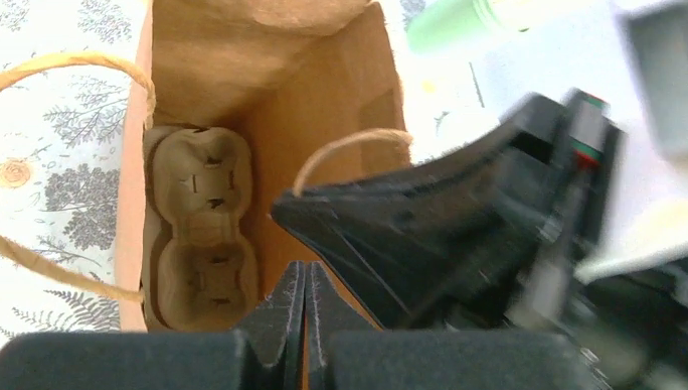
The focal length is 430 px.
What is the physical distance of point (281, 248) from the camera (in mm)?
409

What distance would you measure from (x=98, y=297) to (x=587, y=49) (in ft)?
2.486

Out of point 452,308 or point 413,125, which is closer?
point 452,308

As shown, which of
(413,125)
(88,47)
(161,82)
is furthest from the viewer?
(413,125)

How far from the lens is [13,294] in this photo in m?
0.381

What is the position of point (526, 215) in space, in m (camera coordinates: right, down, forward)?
(0.047, 0.005, 0.114)

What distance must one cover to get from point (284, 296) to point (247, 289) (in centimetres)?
37.4

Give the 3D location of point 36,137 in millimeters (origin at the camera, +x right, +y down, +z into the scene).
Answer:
(-308, -58, 410)

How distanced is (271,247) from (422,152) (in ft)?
1.132

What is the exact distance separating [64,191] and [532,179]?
0.447 meters

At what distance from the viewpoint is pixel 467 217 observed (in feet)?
0.421

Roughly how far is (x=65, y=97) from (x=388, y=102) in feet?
1.172

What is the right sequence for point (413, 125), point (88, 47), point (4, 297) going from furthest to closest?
point (413, 125) > point (88, 47) > point (4, 297)

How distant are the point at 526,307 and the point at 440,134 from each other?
61.4 cm

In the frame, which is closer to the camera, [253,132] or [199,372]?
[199,372]

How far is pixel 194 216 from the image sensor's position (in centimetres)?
45.1

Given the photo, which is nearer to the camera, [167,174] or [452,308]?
[452,308]

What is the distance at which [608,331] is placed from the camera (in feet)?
0.418

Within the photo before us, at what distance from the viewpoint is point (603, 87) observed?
0.693 metres

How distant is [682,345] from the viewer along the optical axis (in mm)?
126

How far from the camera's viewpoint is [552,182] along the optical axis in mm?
119

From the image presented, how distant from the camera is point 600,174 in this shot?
0.408ft

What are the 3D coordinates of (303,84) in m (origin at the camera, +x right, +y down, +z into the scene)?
(-0.033, -0.088, 0.346)
